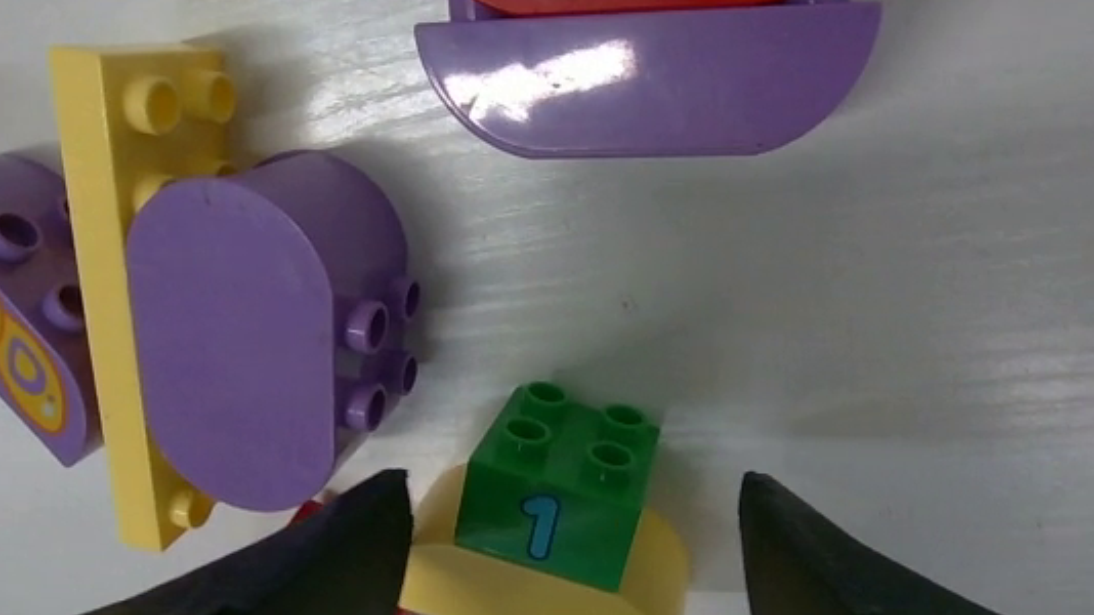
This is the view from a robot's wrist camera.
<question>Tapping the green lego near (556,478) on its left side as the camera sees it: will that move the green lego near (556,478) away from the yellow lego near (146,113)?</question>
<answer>yes</answer>
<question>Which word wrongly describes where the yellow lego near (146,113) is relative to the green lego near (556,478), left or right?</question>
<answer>right</answer>
